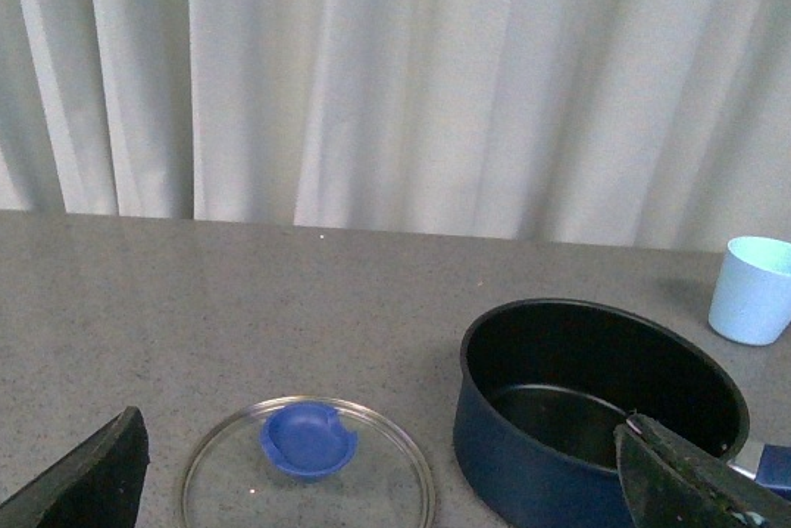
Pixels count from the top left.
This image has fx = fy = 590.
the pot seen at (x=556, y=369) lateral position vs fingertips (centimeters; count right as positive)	17.7
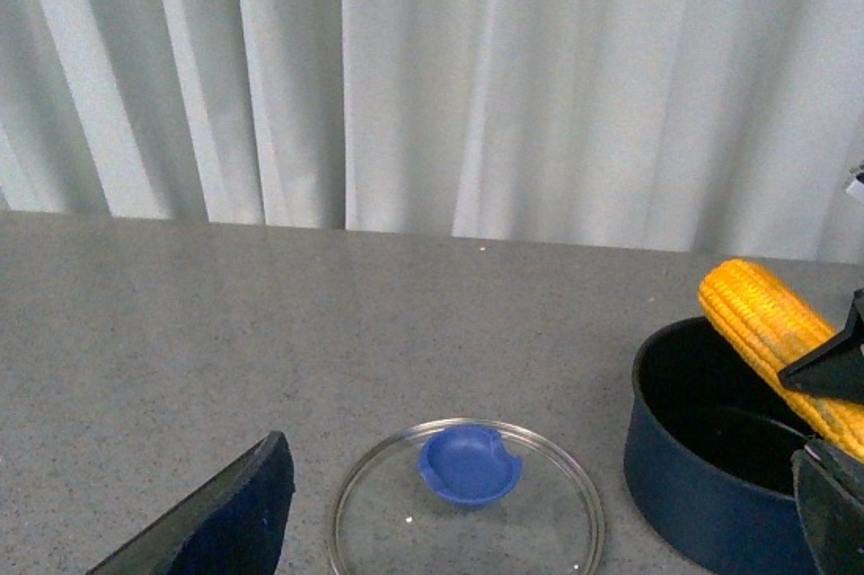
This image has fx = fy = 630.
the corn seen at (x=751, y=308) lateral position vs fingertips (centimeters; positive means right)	15.4
